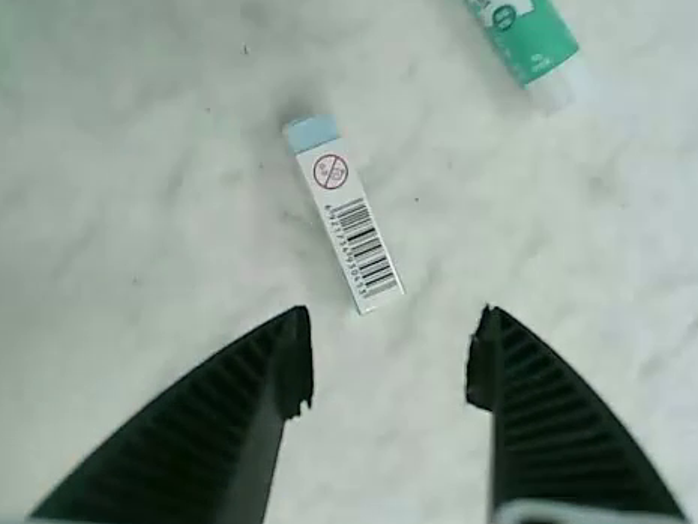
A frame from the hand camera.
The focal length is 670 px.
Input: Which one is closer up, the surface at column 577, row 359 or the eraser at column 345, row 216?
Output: The eraser at column 345, row 216.
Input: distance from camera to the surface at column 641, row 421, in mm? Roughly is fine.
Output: 233 mm.
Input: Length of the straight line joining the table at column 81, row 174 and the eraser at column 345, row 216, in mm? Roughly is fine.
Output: 78 mm.
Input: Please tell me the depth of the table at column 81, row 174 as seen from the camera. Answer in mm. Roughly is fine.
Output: 198 mm.
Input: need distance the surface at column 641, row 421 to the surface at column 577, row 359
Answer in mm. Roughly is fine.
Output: 32 mm.
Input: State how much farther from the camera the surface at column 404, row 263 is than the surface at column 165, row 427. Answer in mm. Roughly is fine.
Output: 117 mm.
